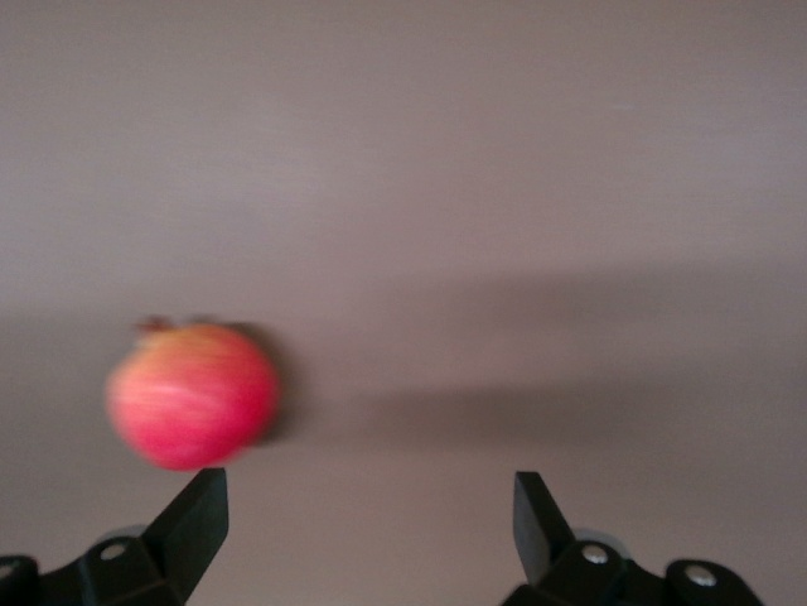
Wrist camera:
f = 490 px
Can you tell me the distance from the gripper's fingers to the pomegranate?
0.116m
